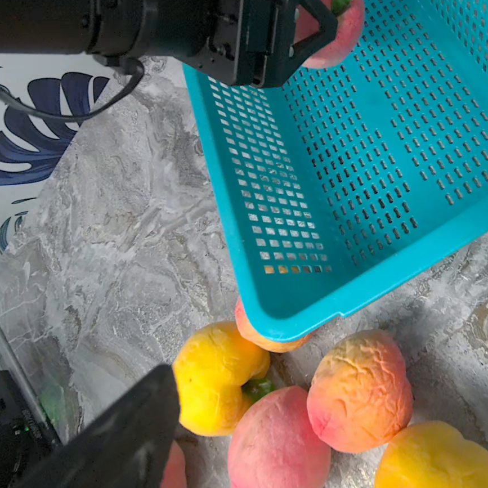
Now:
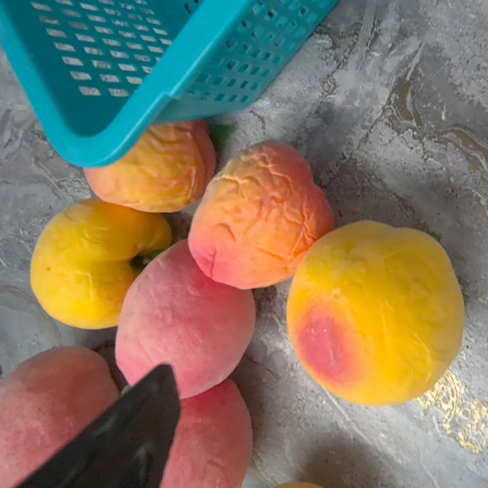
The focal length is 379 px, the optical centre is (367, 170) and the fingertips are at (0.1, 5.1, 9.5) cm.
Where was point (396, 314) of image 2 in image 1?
out of view
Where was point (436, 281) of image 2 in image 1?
out of view
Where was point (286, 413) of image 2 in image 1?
out of view
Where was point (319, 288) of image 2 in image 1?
[409, 484]
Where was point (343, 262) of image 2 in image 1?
[429, 467]
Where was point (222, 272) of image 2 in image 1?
[329, 435]
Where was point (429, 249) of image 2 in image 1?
out of view
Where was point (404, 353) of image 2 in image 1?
out of view
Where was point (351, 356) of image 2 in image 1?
out of view
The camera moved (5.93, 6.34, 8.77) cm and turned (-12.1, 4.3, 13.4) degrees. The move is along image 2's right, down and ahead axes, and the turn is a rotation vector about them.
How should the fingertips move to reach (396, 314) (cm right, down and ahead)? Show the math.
Same point in image 1: out of view, so can't triangulate
Depth ≈ 14.8 cm
Right of the camera ≈ 1.1 cm
Down from the camera ≈ 5.3 cm
From the fingertips = (right, down, depth) − fingertips = (1.1, 5.3, 14.8) − (0.1, 5.1, 9.5) = (1.0, 0.2, 5.3) cm
Between the fingers? no
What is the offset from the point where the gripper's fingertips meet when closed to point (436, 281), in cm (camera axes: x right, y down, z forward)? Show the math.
Same point in image 1: out of view, so can't triangulate
Depth ≈ 16.2 cm
Right of the camera ≈ 2.9 cm
Down from the camera ≈ 4.4 cm
From the fingertips = (right, down, depth) − fingertips = (2.9, 4.4, 16.2) − (0.1, 5.1, 9.5) = (2.8, -0.7, 6.7) cm
Between the fingers? no
